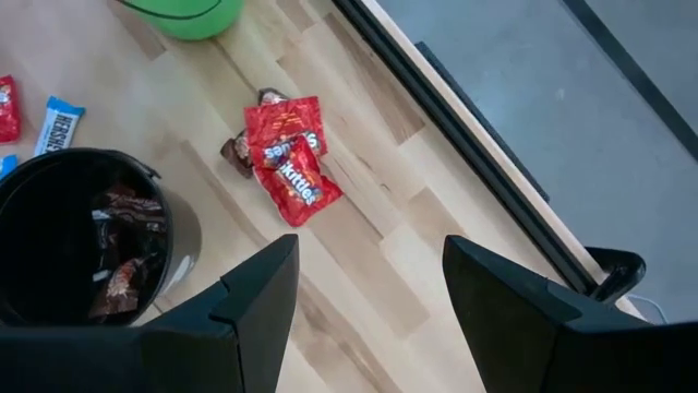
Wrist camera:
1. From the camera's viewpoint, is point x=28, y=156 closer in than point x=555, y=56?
yes
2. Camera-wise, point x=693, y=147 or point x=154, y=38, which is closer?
point x=154, y=38
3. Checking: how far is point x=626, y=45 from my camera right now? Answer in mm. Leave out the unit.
1367
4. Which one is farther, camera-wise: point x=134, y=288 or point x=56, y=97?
point x=56, y=97
